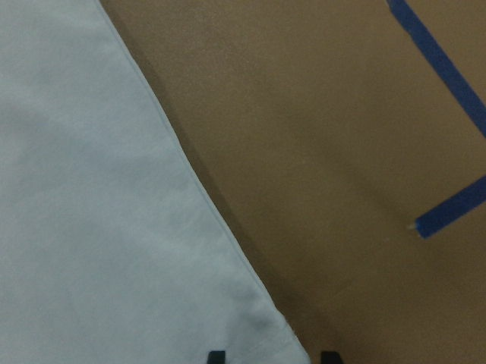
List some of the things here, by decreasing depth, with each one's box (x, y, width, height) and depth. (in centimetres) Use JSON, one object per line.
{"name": "blue tape strip", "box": [387, 0, 99, 137], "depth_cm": 17.9}
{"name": "light blue cloth", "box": [0, 0, 309, 364], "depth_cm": 17.3}
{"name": "blue tape strip", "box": [415, 176, 71, 62], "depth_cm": 17.2}

